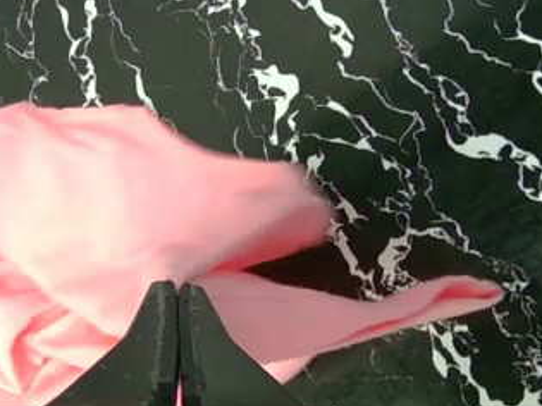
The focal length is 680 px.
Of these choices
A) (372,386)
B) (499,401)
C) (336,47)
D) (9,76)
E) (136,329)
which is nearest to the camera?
(136,329)

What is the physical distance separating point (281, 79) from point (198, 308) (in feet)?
1.173

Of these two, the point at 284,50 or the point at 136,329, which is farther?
the point at 284,50

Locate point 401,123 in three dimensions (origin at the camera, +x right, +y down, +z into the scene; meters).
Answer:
(0.079, -0.049, 0.428)

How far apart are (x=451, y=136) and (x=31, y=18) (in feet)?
1.240

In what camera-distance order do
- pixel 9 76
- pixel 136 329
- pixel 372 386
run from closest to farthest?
pixel 136 329, pixel 372 386, pixel 9 76

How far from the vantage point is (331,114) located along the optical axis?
0.448 meters

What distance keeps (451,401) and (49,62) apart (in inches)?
16.14

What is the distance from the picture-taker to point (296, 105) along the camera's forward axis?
0.459 m

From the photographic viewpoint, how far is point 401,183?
42.3 cm

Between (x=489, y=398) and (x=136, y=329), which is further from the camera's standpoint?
(x=489, y=398)

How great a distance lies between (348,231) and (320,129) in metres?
0.070

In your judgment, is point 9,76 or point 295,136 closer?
point 295,136

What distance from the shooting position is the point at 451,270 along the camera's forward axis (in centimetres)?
40.5

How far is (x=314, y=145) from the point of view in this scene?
17.73 inches

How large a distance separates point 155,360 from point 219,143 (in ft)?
1.271

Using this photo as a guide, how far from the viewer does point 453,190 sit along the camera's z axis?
0.410m

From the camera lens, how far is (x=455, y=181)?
410 mm

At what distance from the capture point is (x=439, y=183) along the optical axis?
414mm

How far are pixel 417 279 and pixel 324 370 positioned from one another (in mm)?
81

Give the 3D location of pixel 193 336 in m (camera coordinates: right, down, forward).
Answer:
(-0.013, 0.022, 0.111)

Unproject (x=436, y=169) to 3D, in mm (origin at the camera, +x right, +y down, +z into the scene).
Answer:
(97, -20, 416)

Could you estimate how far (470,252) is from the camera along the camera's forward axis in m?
0.401
